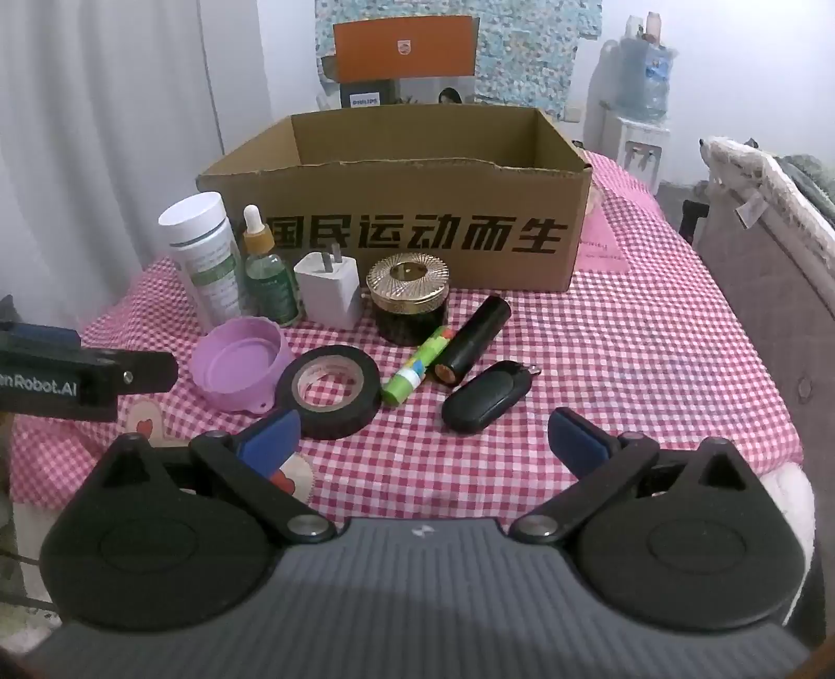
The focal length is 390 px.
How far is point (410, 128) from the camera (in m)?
0.435
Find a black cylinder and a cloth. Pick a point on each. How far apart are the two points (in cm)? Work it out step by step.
Black cylinder: pixel (482, 326), depth: about 27.0 cm
Cloth: pixel (647, 350), depth: about 26.3 cm
Offset in the image plane: about 13.1 cm
Depth offset = 27.0 - 26.3 = 0.7 cm
Total distance = sqrt(offset in the image plane^2 + depth offset^2) = sqrt(13.1^2 + 0.7^2) = 13.1 cm
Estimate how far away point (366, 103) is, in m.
1.154
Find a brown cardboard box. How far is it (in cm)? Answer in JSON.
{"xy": [485, 189], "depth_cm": 26.0}
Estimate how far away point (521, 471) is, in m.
0.202
